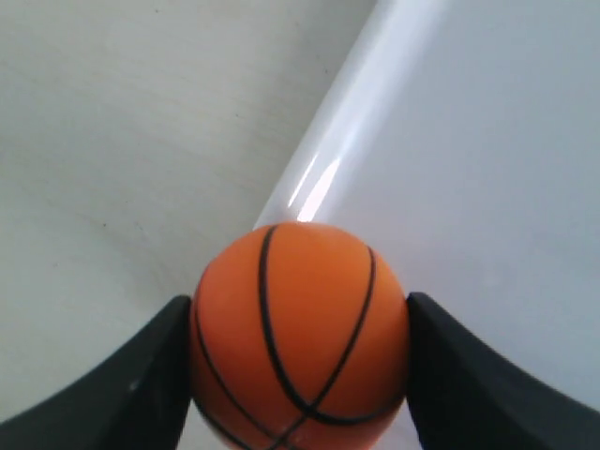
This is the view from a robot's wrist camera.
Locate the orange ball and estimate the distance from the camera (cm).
[300, 334], 9.0cm

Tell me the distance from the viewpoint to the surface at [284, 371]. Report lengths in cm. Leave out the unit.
8.8

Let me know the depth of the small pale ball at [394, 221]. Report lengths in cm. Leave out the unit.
Not in frame

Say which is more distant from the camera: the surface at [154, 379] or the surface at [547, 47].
surface at [547, 47]

